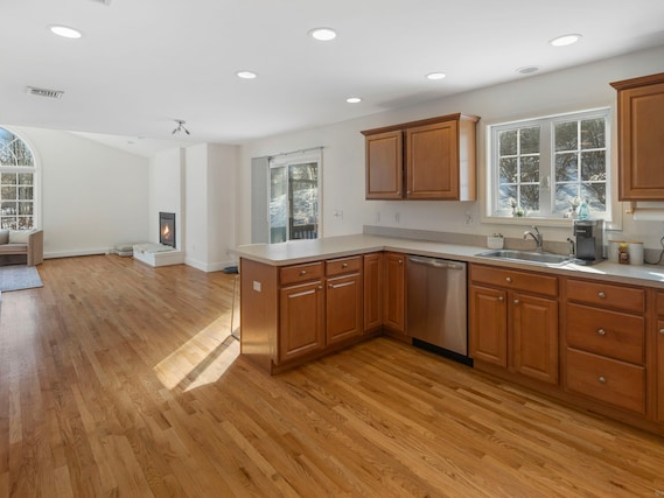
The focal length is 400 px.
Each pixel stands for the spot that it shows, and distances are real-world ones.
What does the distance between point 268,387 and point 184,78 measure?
2.64 meters

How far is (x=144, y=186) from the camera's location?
10.1 metres

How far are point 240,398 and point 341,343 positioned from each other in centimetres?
109

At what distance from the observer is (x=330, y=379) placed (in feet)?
10.0

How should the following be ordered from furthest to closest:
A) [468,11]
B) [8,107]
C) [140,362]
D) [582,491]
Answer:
[8,107] > [140,362] > [468,11] > [582,491]

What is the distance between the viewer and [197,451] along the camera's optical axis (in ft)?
7.21

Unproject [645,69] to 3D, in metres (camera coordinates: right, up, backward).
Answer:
(2.16, 1.23, -2.72)

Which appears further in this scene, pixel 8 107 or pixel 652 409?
pixel 8 107

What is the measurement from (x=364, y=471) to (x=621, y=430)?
5.16ft

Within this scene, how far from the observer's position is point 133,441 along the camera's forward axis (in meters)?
2.30

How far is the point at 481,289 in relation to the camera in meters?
3.04

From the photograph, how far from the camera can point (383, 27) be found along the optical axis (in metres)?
2.44

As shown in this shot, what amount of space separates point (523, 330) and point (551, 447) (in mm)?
814

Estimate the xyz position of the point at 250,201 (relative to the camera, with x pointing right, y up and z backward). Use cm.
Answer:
(-144, 85, -720)

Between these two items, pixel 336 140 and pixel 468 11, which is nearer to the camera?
pixel 468 11

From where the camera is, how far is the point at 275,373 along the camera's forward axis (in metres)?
3.15

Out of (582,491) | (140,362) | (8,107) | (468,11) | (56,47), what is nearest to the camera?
(582,491)

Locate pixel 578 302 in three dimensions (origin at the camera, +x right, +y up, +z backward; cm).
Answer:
(156, -34, -251)

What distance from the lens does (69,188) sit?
9169 mm

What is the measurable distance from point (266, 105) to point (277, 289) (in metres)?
2.33

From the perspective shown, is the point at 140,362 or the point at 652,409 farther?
the point at 140,362

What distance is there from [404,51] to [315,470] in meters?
2.68

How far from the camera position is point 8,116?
16.3 feet
